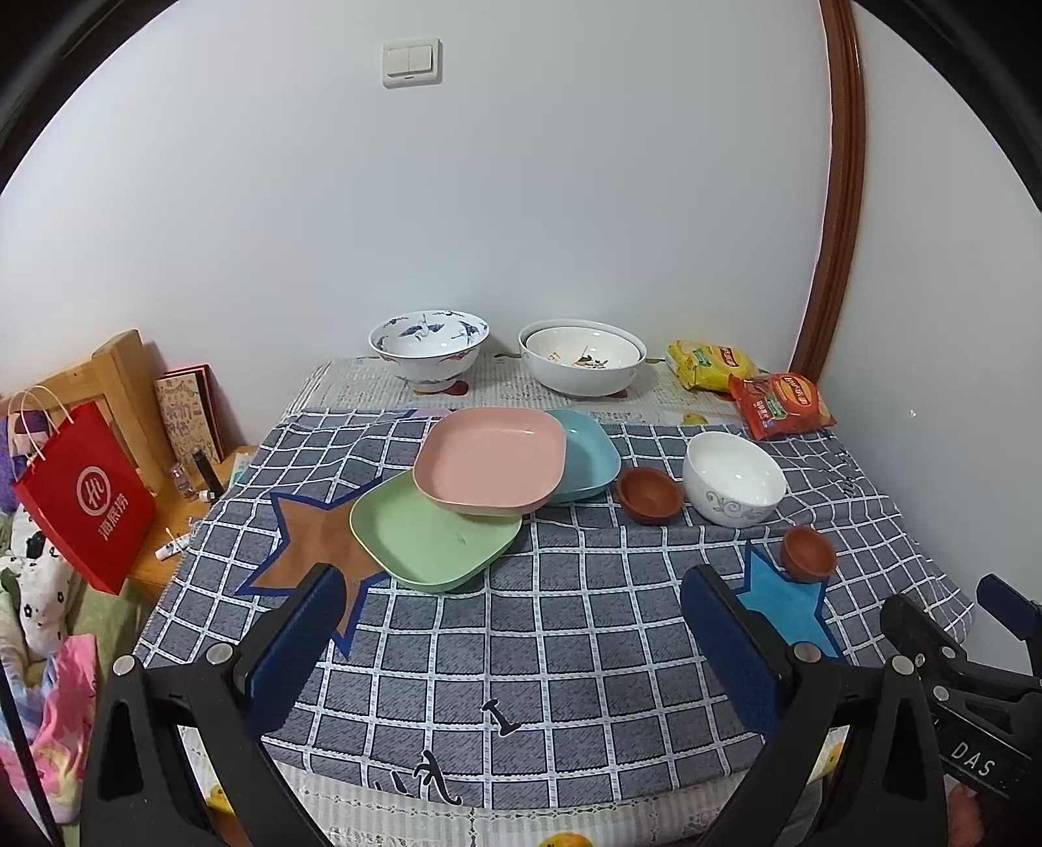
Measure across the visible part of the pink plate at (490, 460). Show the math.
Physical span ≈ 14.5 cm
Edge pixels: (417, 456), (563, 465)
Span in pixels = √((563 − 417)² + (465 − 456)²) = 146 px
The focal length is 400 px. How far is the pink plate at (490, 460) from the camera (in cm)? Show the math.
Depth = focal length × physical span ÷ span in pixels = 400 × 14.5 ÷ 146 = 39.7 cm
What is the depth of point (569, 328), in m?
0.660
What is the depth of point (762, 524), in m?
0.390
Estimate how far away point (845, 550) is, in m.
0.347
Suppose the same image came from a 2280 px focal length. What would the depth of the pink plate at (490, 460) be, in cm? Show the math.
Depth = focal length × physical span ÷ span in pixels = 2280 × 14.5 ÷ 146 = 226.4 cm
